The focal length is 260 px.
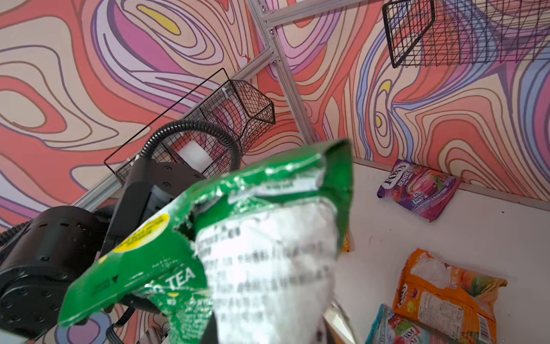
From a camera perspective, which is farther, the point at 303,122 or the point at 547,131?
the point at 303,122

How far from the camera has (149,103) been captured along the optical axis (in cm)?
57.9

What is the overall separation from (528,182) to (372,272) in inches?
14.18

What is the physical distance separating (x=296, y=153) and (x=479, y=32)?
55.9 centimetres

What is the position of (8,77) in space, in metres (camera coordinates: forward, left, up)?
(0.419, 0.480, 0.160)

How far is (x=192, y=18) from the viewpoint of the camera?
59.8 cm

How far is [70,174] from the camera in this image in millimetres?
513

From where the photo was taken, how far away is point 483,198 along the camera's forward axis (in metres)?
0.59

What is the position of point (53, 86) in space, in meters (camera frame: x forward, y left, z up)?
(0.461, 0.433, 0.156)

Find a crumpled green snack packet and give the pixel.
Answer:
[227, 223]

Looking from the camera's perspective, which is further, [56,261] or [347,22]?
[347,22]

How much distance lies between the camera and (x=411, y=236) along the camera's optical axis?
59.5 centimetres

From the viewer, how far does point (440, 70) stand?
525 millimetres

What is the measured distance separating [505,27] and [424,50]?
123 millimetres

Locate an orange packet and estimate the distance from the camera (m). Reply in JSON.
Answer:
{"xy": [448, 298], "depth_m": 0.451}

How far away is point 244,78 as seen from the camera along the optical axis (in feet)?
2.32

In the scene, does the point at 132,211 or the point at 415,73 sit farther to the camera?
the point at 415,73

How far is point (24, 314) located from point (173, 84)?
20.66 inches

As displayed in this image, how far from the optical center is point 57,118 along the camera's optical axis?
1.567 feet
